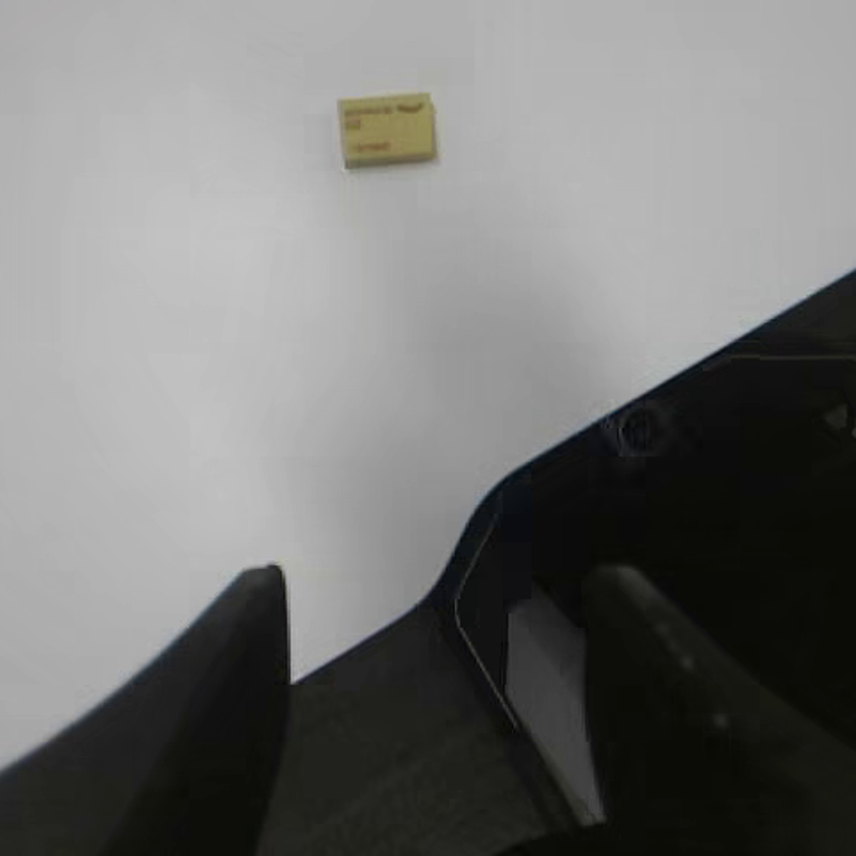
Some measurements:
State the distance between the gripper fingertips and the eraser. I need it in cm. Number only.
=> 21.7
